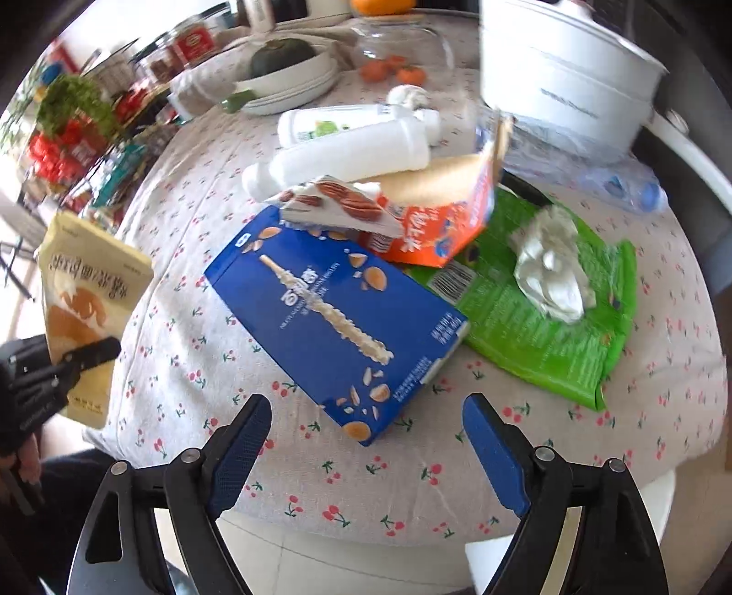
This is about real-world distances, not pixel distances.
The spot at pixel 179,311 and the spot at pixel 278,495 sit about 175 mm from each other.
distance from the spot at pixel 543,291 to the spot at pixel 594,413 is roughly 97 mm
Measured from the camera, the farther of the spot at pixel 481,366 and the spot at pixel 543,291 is the spot at pixel 481,366.
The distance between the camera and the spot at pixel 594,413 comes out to 140 mm.
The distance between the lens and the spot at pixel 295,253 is 178 mm.
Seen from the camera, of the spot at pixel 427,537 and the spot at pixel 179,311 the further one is the spot at pixel 179,311.
